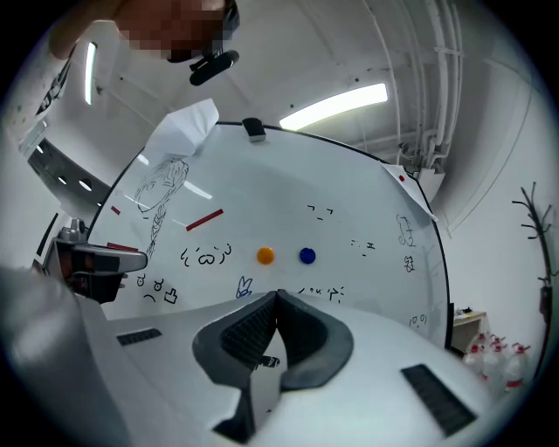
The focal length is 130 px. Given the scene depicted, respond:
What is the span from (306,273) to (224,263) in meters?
0.143

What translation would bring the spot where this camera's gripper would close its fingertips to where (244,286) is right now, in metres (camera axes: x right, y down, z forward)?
(-0.049, 0.049, 0.094)

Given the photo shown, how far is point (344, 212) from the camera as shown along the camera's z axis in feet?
0.963

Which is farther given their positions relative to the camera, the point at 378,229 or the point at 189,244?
the point at 378,229

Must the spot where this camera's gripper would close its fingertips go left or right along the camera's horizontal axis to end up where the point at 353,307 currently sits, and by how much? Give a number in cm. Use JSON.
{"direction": "right", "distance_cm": 14.6}

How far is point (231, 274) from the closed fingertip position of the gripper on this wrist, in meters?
0.127

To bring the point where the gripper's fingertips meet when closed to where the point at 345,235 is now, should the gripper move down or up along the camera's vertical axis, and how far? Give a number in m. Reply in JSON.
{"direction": "up", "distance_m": 0.030}

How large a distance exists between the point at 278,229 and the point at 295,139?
0.342 meters

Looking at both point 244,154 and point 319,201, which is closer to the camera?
point 319,201

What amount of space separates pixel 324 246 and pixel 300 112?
158.8 centimetres

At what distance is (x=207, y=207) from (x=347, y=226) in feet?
1.002

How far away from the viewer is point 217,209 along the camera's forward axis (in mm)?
254

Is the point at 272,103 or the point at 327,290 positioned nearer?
the point at 327,290

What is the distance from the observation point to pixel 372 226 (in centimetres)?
28.9

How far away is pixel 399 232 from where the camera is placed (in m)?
0.295

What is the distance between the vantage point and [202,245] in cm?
21.9

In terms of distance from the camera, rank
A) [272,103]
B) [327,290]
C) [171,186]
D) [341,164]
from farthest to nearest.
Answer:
[272,103] → [341,164] → [171,186] → [327,290]

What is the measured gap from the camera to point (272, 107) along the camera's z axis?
1775 mm

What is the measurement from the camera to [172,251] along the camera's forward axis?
0.204m

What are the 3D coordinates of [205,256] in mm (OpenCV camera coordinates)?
(-129, 56, 212)

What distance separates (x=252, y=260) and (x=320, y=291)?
0.427ft

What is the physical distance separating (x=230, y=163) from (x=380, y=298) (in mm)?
472

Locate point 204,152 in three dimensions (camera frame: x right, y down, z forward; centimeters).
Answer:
(-21.4, -20.9, 32.4)

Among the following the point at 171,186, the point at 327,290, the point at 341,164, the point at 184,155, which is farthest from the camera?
the point at 341,164

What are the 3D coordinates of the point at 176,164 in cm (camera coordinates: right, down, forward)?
(-28.4, -16.8, 29.5)

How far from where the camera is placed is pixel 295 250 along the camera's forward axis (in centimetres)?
23.9

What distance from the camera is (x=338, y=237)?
0.263 metres
